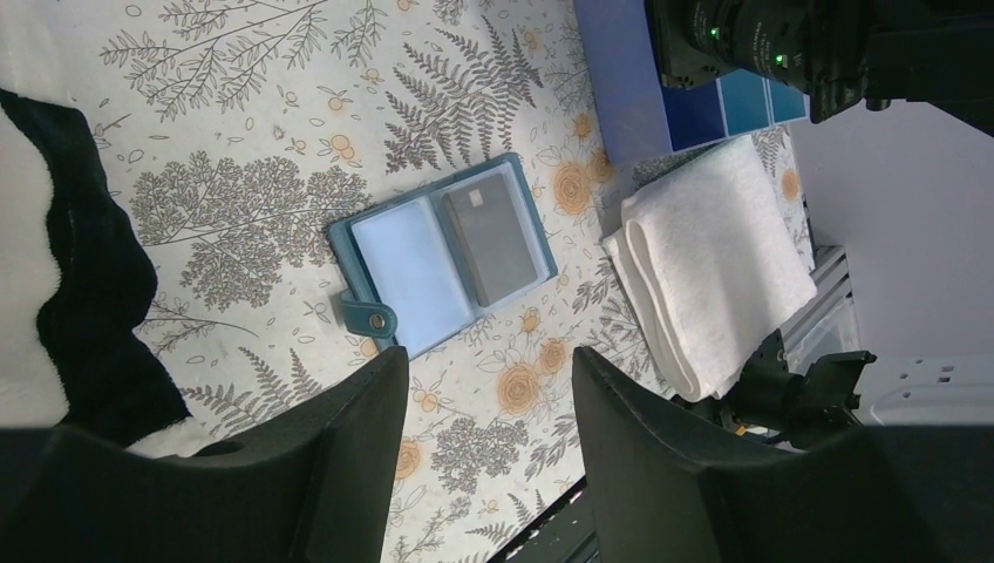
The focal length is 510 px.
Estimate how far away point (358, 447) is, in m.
0.095
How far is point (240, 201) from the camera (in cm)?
28.7
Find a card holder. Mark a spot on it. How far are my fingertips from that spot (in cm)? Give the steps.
Where the fingertips would meet: pixel (492, 350), depth: about 14.9 cm
Card holder: pixel (443, 252), depth: about 35.0 cm
Ahead = object depth - fingertip depth = 35.0 - 14.9 = 20.1 cm
Right of the fingertips: about -3.7 cm
Down from the fingertips: about -4.2 cm
Total distance = sqrt(ahead^2 + right^2 + down^2) = sqrt(20.1^2 + (-3.7)^2 + (-4.2)^2) = 20.9 cm
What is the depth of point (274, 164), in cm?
29.7
